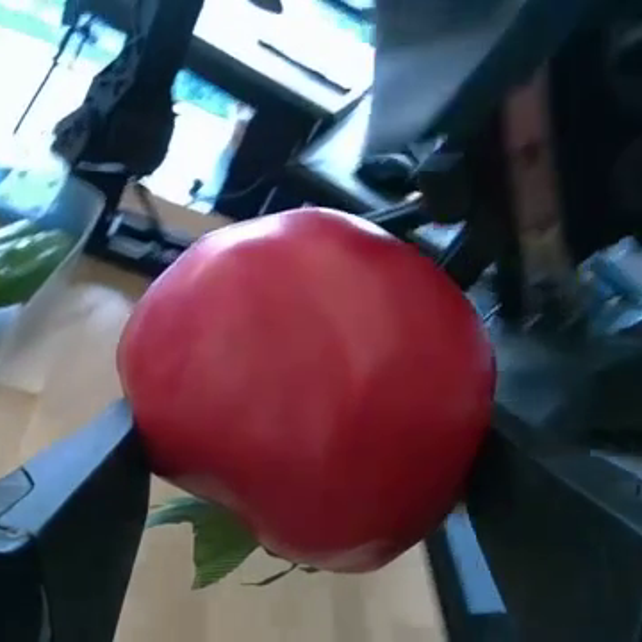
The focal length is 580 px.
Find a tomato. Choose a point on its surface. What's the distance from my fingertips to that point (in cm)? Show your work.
Where the fingertips would meet: at (292, 428), depth ≈ 11.0 cm
Tomato: at (307, 362), depth ≈ 8.5 cm
Ahead = object depth - fingertip depth = 8.5 - 11.0 = -2.5 cm
Right of the fingertips ≈ 0.0 cm
Down from the fingertips ≈ -1.4 cm
Straight-line distance = √(ahead² + right² + down²) = √((-2.5)² + 0.0² + (-1.4)²) = 2.9 cm
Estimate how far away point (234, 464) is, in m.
0.088
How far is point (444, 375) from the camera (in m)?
0.088
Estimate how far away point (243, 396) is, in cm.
8.7
